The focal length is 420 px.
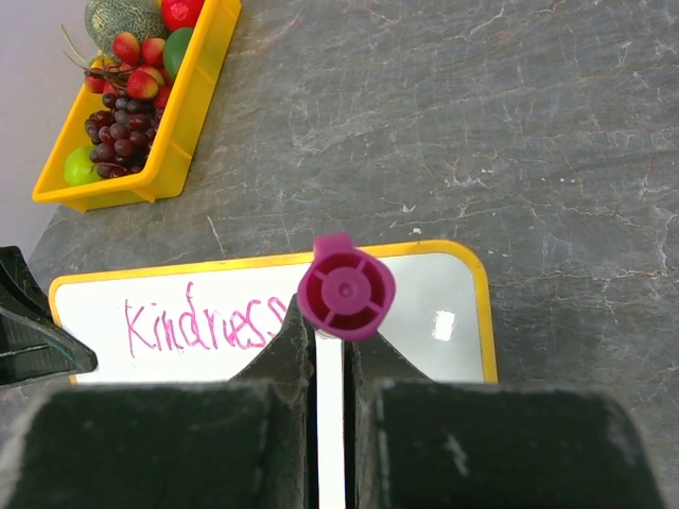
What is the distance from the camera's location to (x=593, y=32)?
0.351 meters

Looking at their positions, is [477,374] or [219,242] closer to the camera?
[477,374]

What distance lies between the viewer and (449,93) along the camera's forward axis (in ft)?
1.293

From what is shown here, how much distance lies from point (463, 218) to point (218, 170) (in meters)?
0.310

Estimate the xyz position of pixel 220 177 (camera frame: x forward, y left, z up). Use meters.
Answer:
(0.499, 0.142, 0.093)

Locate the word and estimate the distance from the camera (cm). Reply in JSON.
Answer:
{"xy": [196, 323], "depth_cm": 25.2}

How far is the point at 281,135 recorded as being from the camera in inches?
18.86

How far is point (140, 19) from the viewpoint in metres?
0.588

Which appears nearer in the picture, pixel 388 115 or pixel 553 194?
pixel 553 194

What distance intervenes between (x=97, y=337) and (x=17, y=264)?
0.097 metres

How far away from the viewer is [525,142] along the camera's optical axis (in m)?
0.339

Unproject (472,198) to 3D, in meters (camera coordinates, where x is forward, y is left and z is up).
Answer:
(0.341, -0.111, 0.046)

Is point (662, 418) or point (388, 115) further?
point (388, 115)

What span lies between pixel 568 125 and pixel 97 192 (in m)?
0.512

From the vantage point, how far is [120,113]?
1.782 ft

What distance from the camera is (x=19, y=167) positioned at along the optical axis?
0.649 meters

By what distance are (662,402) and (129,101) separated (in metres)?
0.635

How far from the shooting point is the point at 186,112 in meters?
0.521
